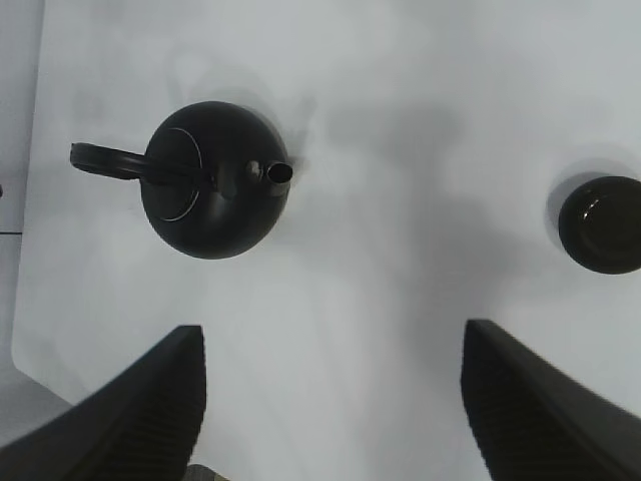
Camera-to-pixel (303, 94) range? 0.413m.
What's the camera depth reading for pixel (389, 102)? 0.371m.
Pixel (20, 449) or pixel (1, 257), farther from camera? Pixel (1, 257).
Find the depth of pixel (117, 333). 0.540m.
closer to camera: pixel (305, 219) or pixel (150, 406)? Pixel (150, 406).
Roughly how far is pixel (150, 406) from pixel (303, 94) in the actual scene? 0.354m.
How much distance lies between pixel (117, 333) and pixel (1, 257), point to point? 0.237m.
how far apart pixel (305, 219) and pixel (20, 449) 0.341m.
